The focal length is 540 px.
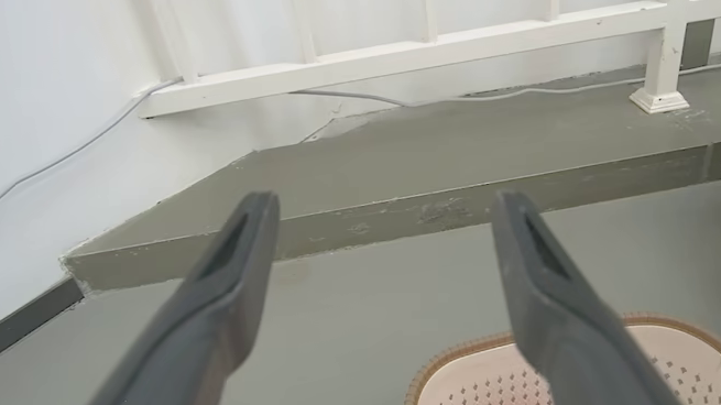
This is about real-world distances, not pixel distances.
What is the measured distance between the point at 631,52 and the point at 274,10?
0.678 meters

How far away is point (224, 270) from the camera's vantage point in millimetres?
89

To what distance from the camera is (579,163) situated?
77.2cm

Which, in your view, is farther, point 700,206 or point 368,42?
point 368,42

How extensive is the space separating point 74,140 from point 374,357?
0.495 metres

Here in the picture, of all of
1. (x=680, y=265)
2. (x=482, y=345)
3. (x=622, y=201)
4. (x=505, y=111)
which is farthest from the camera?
(x=505, y=111)

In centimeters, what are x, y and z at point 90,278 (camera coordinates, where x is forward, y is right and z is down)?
(79.6, -40.0, 11.2)

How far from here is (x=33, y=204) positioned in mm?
714

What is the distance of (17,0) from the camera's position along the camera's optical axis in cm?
62.1

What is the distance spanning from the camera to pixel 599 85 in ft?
3.104

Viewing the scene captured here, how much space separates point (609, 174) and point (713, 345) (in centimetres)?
37.6

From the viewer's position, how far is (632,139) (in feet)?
2.629

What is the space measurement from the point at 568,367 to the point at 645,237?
73.8 cm

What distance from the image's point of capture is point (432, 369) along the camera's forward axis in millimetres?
469

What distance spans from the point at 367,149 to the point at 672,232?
46.8 cm

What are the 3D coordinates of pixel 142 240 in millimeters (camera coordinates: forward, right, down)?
(784, -318, 54)

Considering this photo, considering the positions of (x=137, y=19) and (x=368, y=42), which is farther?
(x=368, y=42)

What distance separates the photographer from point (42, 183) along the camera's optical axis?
716 mm

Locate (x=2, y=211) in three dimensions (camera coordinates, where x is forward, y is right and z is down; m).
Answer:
(0.688, -0.464, 0.012)

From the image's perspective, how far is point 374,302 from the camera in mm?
711

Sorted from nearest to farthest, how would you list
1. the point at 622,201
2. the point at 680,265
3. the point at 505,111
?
the point at 680,265
the point at 622,201
the point at 505,111

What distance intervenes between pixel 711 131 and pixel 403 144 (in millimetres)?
466
